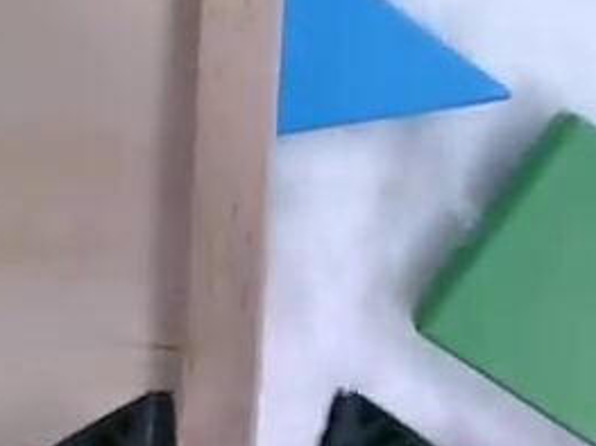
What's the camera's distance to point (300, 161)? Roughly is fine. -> Approximately 15 centimeters.
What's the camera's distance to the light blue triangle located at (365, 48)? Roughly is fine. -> Approximately 14 centimeters.
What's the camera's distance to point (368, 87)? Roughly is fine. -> Approximately 14 centimeters.
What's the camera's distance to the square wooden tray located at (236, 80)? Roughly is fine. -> Approximately 13 centimeters.
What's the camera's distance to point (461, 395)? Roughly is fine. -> Approximately 15 centimeters.
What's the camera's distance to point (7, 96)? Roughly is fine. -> Approximately 14 centimeters.
